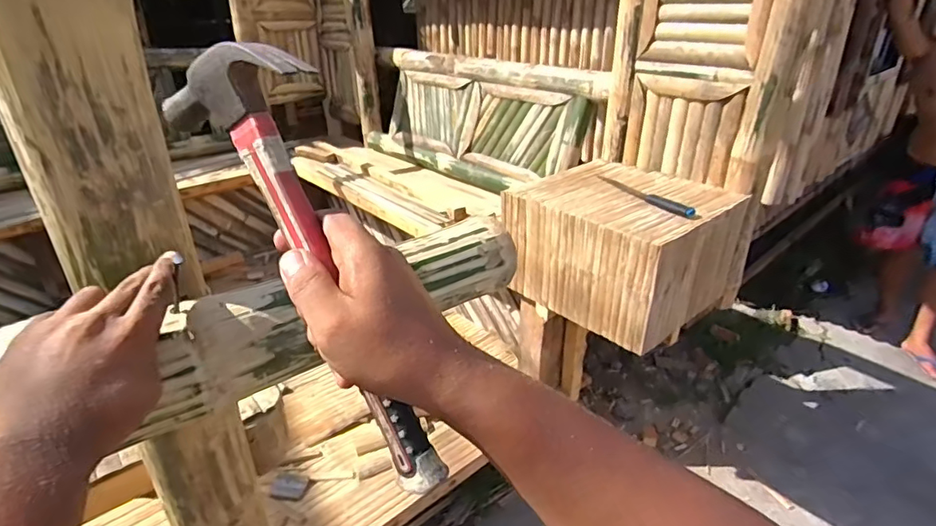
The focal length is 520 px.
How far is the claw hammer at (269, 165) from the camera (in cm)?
29.6
